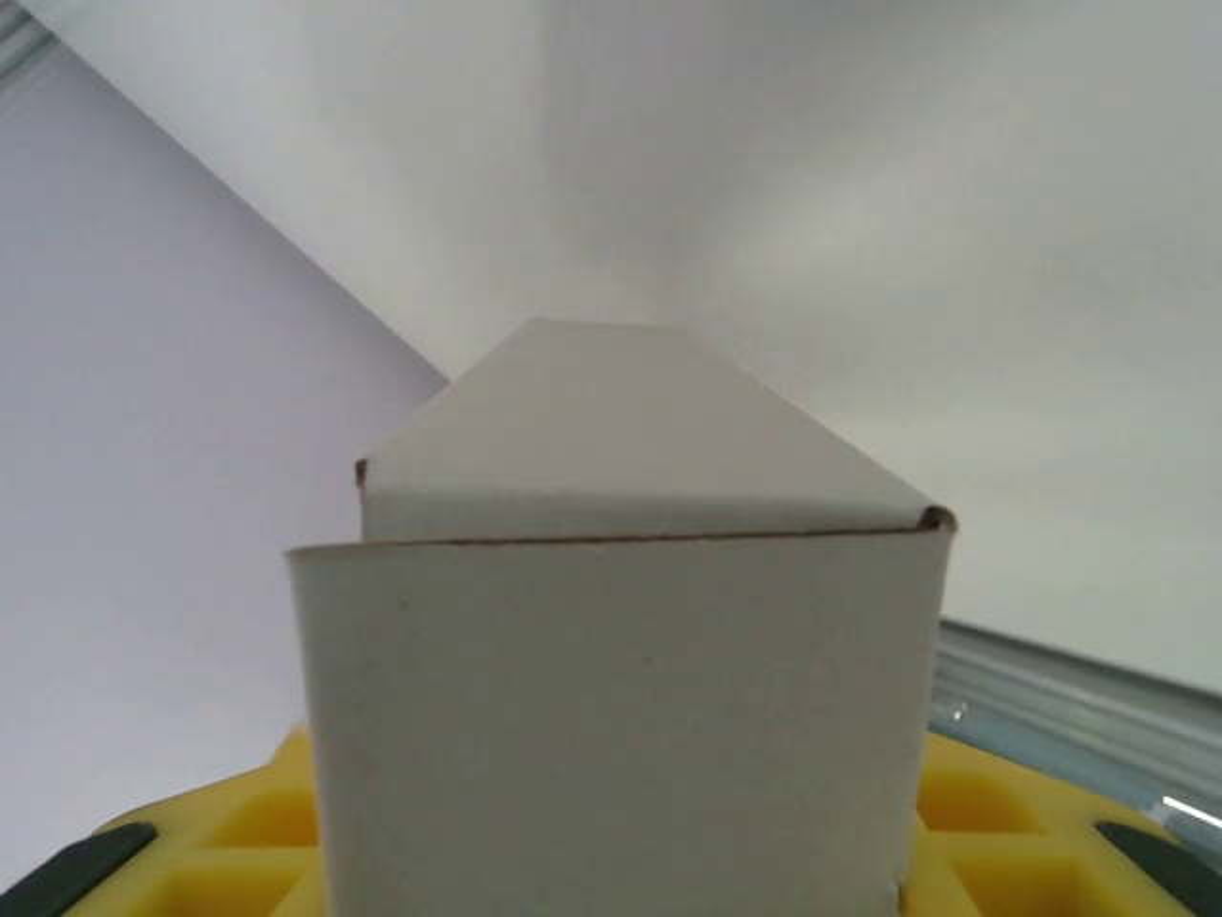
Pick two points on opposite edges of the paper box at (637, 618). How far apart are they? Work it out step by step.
Actual span ≈ 4.2 cm
Endpoints: (298, 618), (938, 618)
Span in the image = 938 - 298 = 640 px
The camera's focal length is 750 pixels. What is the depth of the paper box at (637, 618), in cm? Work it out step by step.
Distance = focal length * actual span / span in the image = 750 * 4.2 / 640 = 4.9 cm
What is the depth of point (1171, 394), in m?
0.138
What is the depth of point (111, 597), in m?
0.659
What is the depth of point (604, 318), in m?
0.303
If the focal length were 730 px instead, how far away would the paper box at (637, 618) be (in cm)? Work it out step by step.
Distance = focal length * actual span / span in the image = 730 * 4.2 / 640 = 4.8 cm
